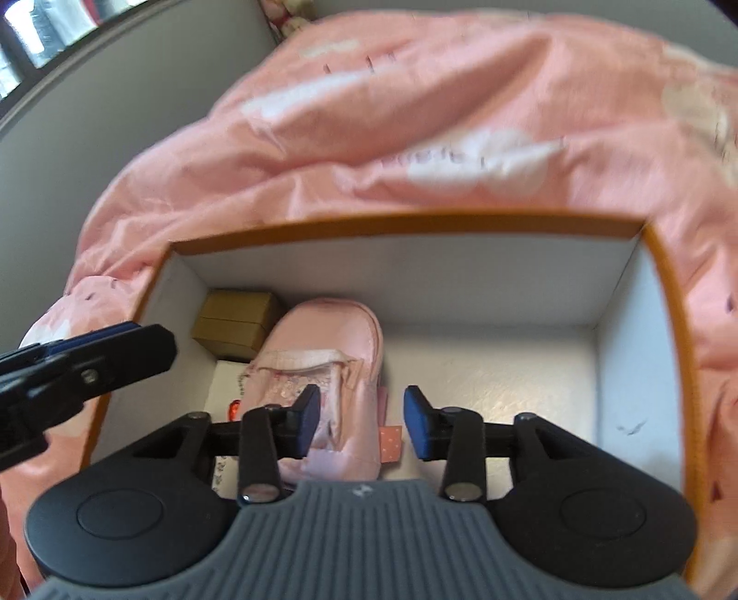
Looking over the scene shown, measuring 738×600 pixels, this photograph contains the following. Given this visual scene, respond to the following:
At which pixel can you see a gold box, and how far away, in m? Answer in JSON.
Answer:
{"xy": [237, 323], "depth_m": 0.234}

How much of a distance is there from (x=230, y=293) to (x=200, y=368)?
0.215ft

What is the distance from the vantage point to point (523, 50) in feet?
0.811

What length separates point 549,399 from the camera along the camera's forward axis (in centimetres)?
20.4

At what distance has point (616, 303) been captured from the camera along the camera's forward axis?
0.563ft

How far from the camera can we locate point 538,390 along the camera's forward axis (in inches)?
8.24

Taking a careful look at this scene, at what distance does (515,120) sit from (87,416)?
1.520ft

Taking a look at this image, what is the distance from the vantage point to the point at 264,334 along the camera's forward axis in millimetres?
234

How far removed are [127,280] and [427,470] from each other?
337 millimetres

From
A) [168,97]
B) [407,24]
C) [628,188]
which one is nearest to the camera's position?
[628,188]

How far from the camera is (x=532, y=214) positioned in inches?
5.68

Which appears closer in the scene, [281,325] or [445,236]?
[445,236]

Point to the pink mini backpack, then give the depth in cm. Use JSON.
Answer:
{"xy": [328, 364], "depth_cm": 19.6}

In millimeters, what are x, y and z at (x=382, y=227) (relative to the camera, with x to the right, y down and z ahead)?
(10, -43, 175)

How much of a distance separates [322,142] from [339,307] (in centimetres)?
19.4

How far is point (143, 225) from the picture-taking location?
341 mm

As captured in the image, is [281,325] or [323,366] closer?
[323,366]

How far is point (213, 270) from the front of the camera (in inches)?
9.30

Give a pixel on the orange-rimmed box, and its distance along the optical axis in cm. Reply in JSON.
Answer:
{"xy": [497, 281], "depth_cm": 19.2}

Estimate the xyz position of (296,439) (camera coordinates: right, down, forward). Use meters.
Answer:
(-0.019, 0.036, 0.093)
